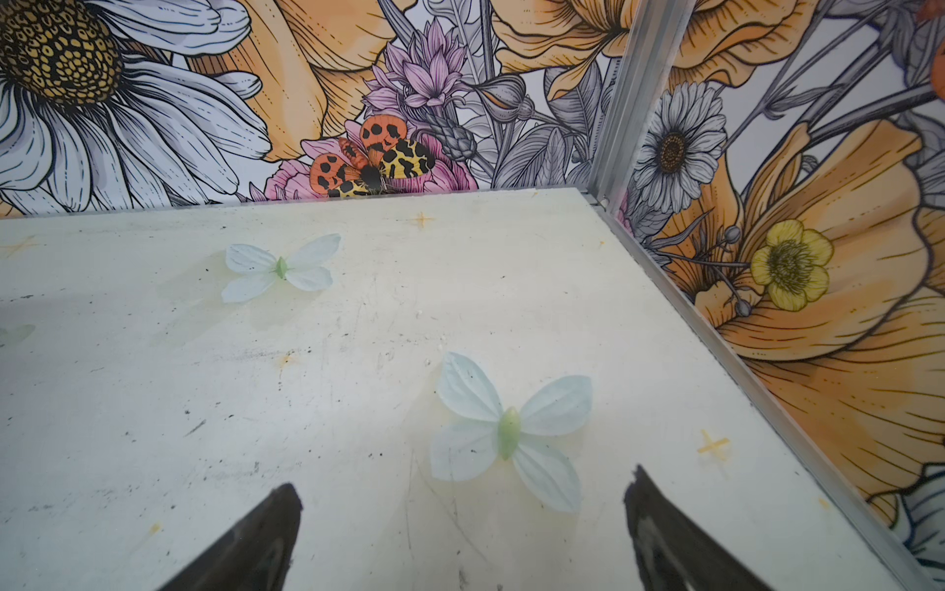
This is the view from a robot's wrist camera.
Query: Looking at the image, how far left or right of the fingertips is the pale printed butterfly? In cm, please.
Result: right 3.1
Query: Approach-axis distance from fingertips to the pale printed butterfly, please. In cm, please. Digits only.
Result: 8.8
